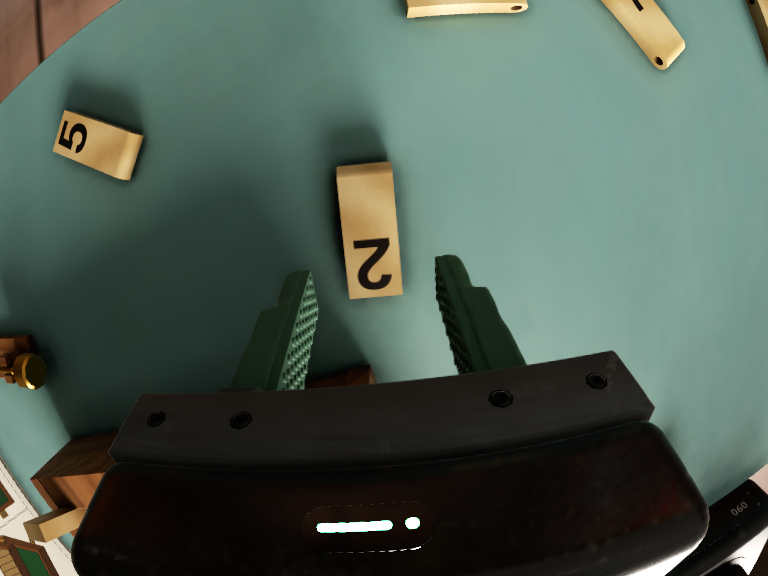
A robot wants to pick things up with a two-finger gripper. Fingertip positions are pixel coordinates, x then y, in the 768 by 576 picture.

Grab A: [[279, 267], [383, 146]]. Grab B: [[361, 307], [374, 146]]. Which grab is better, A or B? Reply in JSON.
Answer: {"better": "B", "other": "slips"}

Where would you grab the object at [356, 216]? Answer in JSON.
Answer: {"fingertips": [[323, 233], [417, 225]]}

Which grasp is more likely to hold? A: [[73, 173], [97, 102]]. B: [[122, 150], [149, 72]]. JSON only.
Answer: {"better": "A", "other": "finger_hits_object"}

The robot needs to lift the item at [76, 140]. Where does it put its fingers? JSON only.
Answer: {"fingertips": [[90, 181], [113, 106]]}

